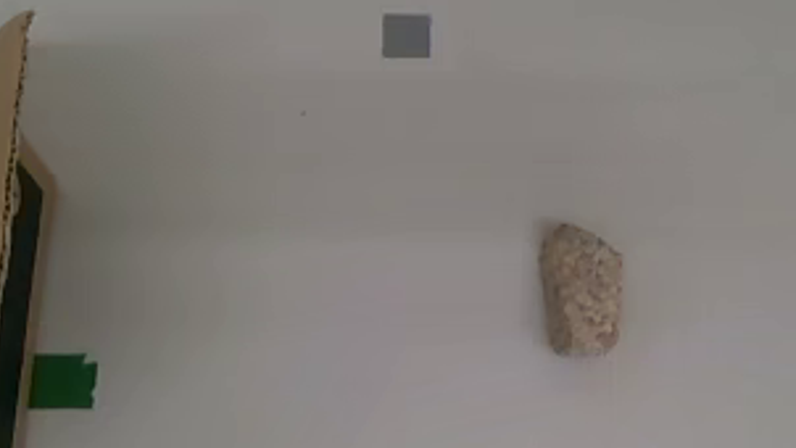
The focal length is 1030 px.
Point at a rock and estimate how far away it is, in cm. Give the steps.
Position in the image: (578, 262)
Edges: (581, 230), (581, 354)
Size in the image = 354 - 230 = 124 px
Actual size ≈ 6.0 cm
Depth = focal length × actual size / size in the image = 1030 × 6.0 / 124 = 49.8 cm
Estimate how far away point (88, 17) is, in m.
0.524
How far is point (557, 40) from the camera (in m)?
0.528
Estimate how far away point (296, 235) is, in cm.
49.3
